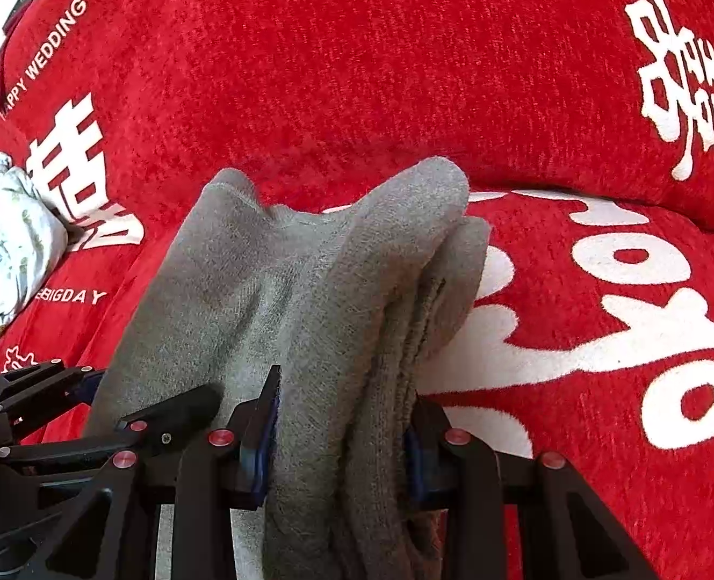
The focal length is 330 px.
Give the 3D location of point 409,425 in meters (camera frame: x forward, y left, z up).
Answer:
(0.088, -0.015, -0.038)

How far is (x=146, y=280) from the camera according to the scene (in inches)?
13.37

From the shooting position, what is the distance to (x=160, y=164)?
328mm

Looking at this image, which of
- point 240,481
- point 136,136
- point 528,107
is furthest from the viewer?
point 136,136

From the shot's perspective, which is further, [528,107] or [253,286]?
[528,107]

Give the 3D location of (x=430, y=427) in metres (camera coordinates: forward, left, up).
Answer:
(0.086, -0.021, -0.038)

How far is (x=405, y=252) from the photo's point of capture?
0.094 m

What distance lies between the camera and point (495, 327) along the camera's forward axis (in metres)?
0.188

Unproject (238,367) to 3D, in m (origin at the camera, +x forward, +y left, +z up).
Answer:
(0.148, 0.056, -0.037)

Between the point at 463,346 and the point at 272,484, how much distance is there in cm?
13.9

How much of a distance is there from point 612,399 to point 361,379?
156 mm

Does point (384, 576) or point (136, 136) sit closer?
point (384, 576)

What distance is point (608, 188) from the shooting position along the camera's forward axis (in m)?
0.239

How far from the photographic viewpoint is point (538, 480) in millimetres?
64

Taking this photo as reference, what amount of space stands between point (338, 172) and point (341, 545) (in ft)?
0.986

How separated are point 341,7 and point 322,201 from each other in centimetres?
19.5

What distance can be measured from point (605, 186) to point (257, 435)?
335mm

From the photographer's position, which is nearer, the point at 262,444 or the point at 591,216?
the point at 262,444

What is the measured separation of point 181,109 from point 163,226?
21.6 centimetres

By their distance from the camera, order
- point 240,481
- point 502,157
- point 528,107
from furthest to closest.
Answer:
1. point 502,157
2. point 528,107
3. point 240,481

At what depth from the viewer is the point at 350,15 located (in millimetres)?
198

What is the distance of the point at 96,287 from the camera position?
38.6 centimetres

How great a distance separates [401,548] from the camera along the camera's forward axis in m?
0.074
